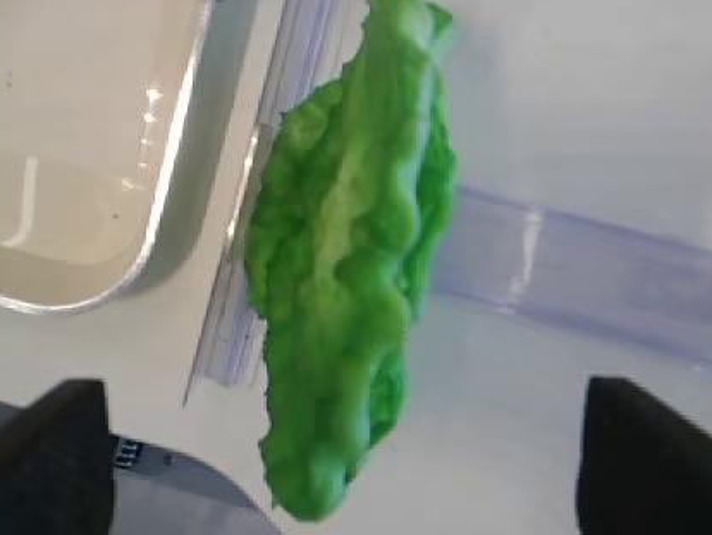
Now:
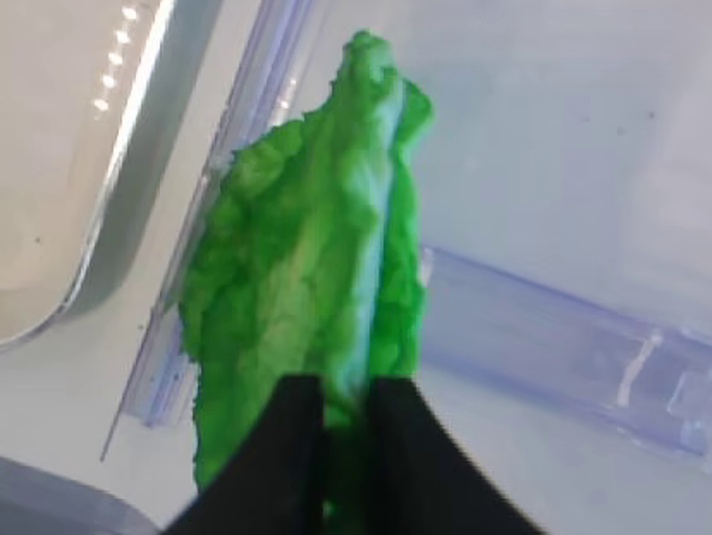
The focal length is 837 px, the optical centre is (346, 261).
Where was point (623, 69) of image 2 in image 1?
[638, 4]
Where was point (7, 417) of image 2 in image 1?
hidden
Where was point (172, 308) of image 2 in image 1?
[237, 266]
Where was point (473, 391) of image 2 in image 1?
[529, 329]
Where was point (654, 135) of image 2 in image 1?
[676, 63]
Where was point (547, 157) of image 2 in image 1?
[575, 95]
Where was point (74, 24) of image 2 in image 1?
[134, 19]
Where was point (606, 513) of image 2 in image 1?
hidden
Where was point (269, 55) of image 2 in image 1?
[307, 29]
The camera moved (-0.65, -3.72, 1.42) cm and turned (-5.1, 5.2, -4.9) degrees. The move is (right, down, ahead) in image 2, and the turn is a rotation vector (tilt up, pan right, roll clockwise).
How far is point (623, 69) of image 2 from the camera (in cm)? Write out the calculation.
In image 1: (638, 4)
Lens distortion: small
With the camera's turn undone = (638, 4) rotated by (5.1, -5.2, 4.9) degrees = (586, -48)
Parallax in y = -48 − 69 = -117 px
Pixels from centre = -48 − 261 = -309 px
Depth = (focal length × move down − pixels from centre × move ahead) / parallax = (837 × (-3.72) − (-309) × 1.42) / (-117) = (-3113.64 − (-438.78)) / (-117) = -2674.86 / (-117) = 22.9 cm
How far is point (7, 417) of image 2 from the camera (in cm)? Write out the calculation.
In image 1: hidden, so can't triangulate
Estimated depth ≈ 24.7 cm
